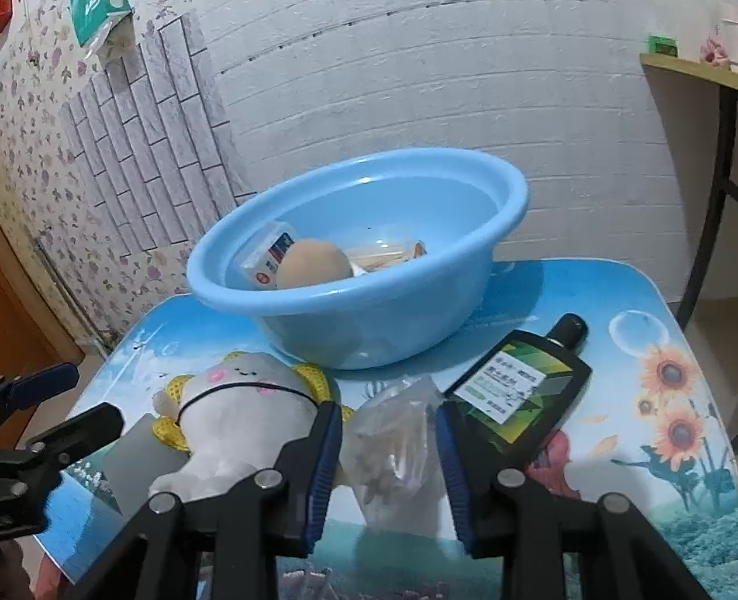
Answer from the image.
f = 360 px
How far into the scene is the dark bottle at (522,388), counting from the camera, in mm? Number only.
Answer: 172
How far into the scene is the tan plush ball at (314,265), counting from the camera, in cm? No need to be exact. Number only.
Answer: 19
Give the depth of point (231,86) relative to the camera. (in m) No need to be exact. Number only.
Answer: 0.64
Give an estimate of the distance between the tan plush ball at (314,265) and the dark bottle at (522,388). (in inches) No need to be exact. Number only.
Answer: 5
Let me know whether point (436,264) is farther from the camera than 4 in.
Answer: yes
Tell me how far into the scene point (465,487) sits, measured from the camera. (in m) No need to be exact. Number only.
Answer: 0.07
